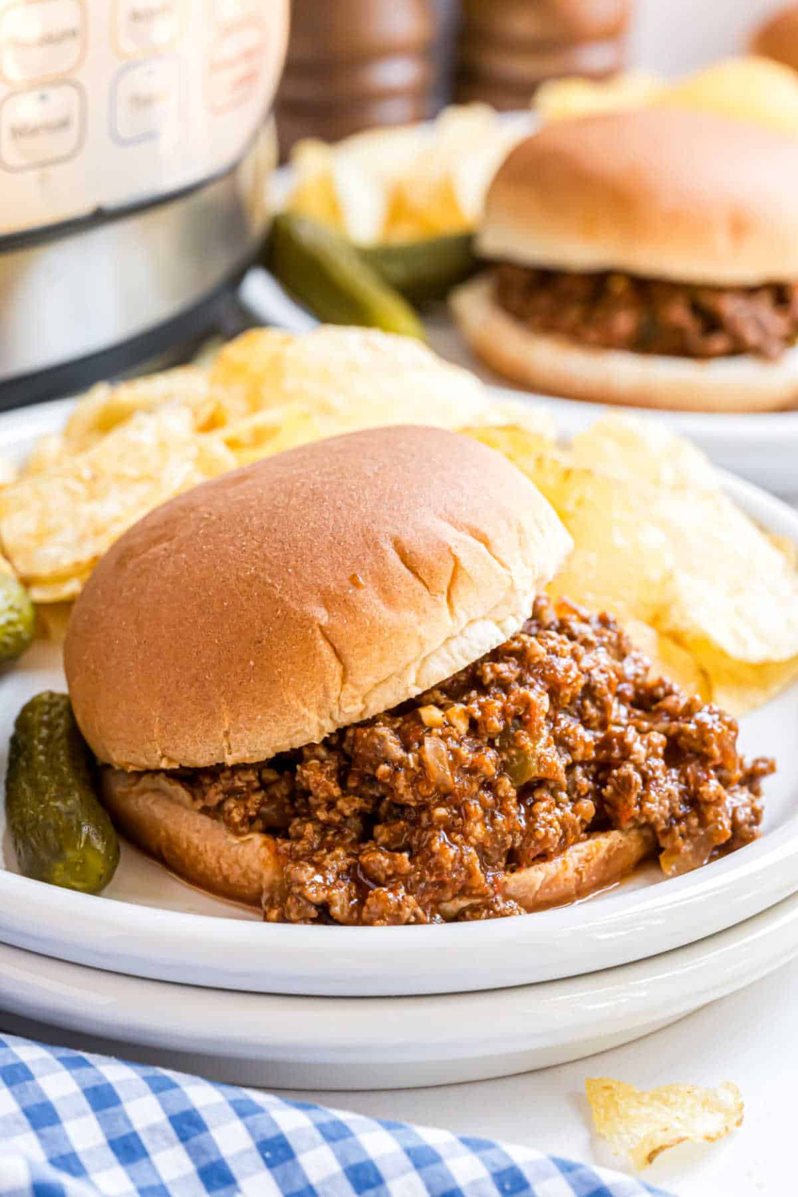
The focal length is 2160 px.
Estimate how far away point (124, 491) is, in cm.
49.9
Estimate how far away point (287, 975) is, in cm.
37.2
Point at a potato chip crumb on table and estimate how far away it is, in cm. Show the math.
Position in the image: (661, 1116)
Opposite edges: (594, 1118), (742, 1113)
Apparent size = √((742 - 594)² + (1118 - 1113)²) = 148 px
True size ≈ 2.5 cm
Distance from the camera = focal length · true size / apparent size = 2160 · 2.5 / 148 = 36.5 cm
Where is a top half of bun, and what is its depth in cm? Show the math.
Position in the image: (305, 595)
Opposite edges: (72, 695), (542, 498)
Apparent size = √((542 - 72)² + (695 - 498)²) = 510 px
True size ≈ 9.5 cm
Distance from the camera = focal length · true size / apparent size = 2160 · 9.5 / 510 = 40.2 cm
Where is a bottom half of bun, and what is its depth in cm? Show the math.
Position in the image: (261, 855)
Opposite edges: (118, 826), (649, 855)
Apparent size = √((649 - 118)² + (855 - 826)²) = 532 px
True size ≈ 10.0 cm
Distance from the camera = focal length · true size / apparent size = 2160 · 10.0 / 532 = 40.6 cm
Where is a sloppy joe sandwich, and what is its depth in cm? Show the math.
Position in the image: (386, 694)
Opposite edges: (74, 608), (759, 804)
Apparent size = √((759 - 74)² + (804 - 608)²) = 712 px
True size ≈ 13.4 cm
Distance from the camera = focal length · true size / apparent size = 2160 · 13.4 / 712 = 40.7 cm
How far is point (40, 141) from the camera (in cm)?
52.3
